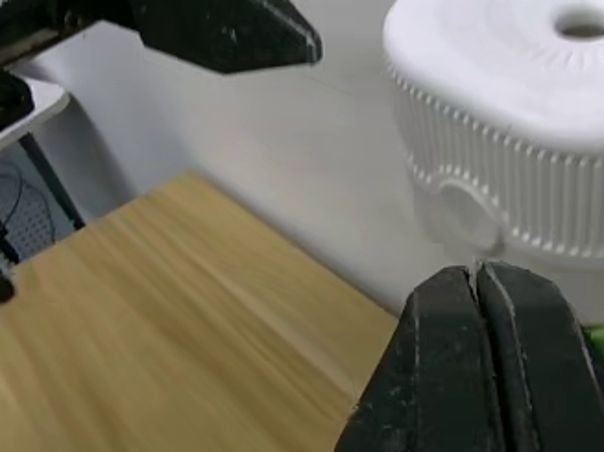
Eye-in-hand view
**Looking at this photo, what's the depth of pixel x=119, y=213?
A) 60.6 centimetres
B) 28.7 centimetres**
A) 60.6 centimetres

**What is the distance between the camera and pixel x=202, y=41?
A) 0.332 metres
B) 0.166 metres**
B) 0.166 metres

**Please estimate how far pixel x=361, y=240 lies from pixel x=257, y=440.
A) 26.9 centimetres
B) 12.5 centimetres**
B) 12.5 centimetres

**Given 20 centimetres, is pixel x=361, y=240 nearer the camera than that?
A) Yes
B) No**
B) No

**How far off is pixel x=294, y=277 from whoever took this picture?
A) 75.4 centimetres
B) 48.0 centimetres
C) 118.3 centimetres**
B) 48.0 centimetres

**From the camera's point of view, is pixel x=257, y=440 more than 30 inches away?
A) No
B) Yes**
A) No

